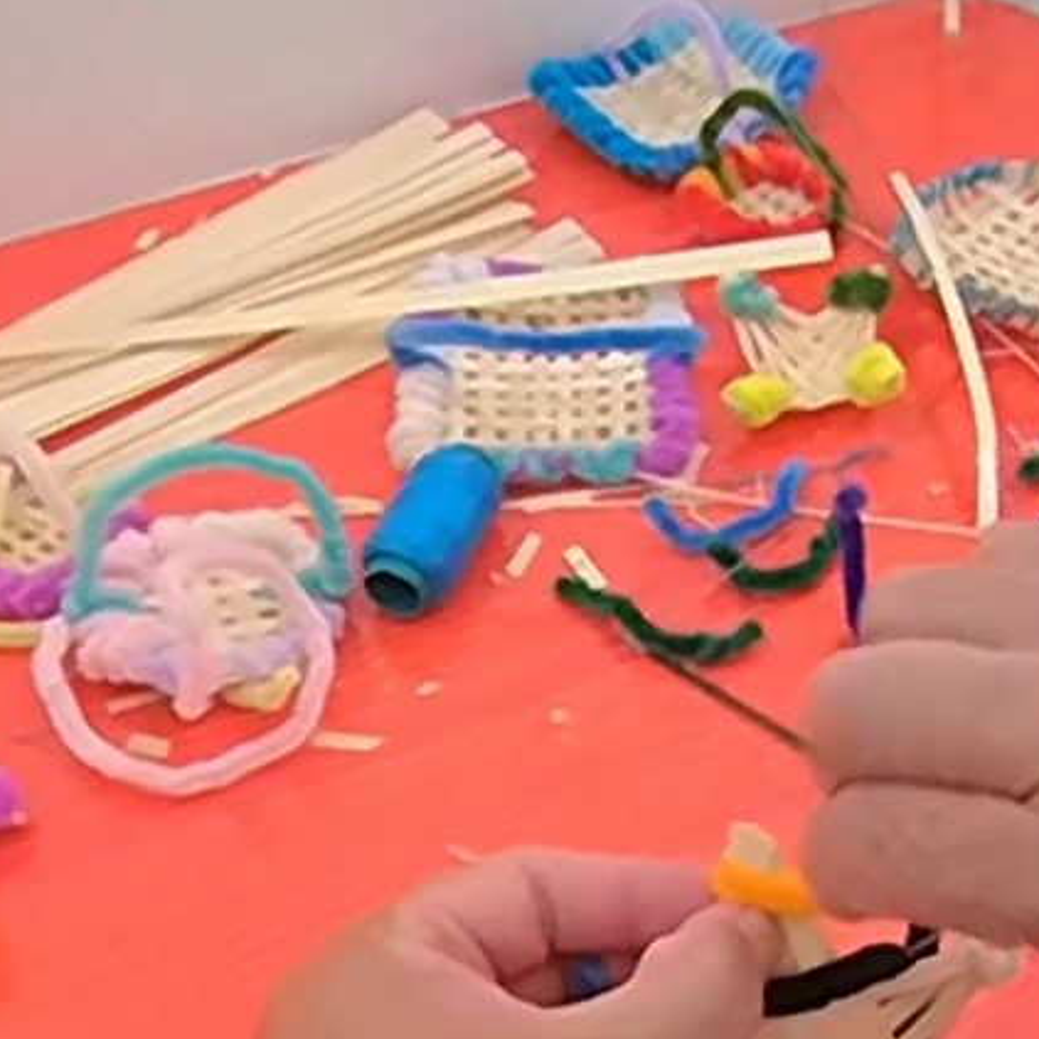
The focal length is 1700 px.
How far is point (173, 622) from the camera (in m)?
0.415
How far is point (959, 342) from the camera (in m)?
0.535
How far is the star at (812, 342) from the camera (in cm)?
53.8
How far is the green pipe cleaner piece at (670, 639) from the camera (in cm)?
47.0
